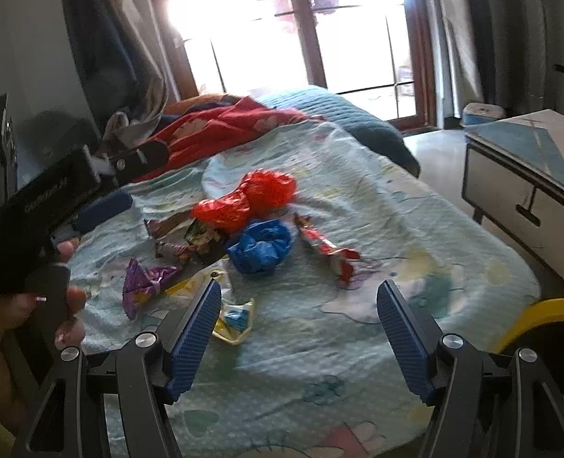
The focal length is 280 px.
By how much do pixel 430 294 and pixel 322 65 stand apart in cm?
171.0

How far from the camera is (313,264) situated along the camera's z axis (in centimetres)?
27.8

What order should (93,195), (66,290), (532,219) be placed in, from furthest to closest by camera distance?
1. (532,219)
2. (66,290)
3. (93,195)

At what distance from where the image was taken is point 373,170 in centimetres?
38.7

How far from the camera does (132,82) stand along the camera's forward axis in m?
1.078

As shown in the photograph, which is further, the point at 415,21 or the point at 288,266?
the point at 415,21

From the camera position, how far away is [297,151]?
50.3 centimetres

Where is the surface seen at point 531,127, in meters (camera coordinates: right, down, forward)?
(0.902, -0.359, 0.669)

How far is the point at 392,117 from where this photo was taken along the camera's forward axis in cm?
187.5

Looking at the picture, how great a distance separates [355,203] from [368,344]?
0.636 feet

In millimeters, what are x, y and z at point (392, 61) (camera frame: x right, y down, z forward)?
(761, -1171, 1610)

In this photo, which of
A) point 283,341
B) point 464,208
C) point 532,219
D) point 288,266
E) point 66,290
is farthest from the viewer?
point 464,208

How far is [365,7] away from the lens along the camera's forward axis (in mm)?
1369

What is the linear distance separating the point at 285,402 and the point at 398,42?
2.113 m

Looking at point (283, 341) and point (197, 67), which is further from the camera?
point (197, 67)

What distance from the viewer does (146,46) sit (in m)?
1.145

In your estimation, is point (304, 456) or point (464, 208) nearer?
point (304, 456)

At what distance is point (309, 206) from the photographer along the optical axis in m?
0.362

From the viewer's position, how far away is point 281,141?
0.534 metres

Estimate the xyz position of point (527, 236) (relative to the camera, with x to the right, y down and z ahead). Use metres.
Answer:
(0.739, 0.036, 0.611)

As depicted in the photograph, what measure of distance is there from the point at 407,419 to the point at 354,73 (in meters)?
1.953

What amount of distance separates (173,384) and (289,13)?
1.874m

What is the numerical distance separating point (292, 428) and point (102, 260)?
14.57 inches
